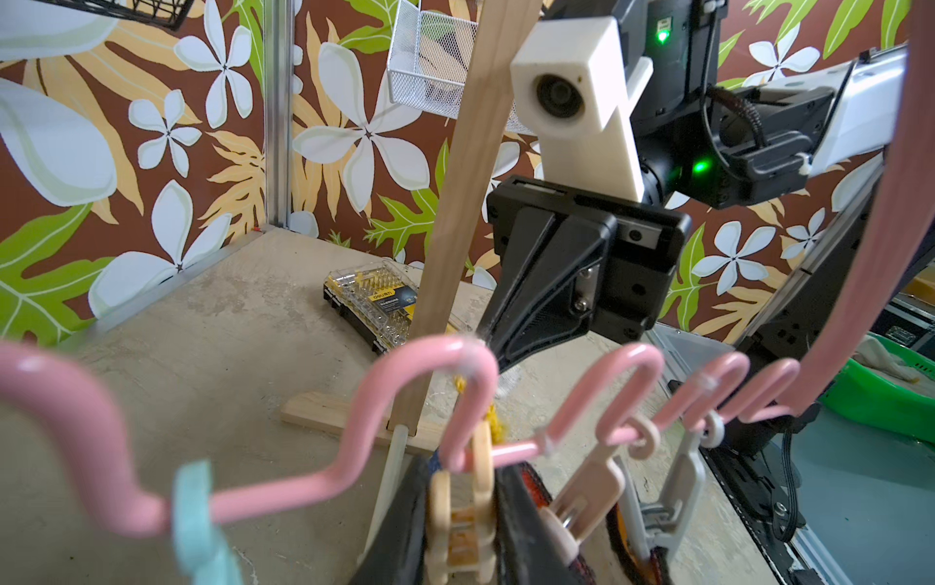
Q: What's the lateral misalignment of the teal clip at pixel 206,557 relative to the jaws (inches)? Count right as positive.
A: -1.5
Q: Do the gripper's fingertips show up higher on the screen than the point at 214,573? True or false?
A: true
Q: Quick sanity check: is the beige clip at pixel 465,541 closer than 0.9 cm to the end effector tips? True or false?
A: false
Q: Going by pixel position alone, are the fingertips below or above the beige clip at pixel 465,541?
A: above
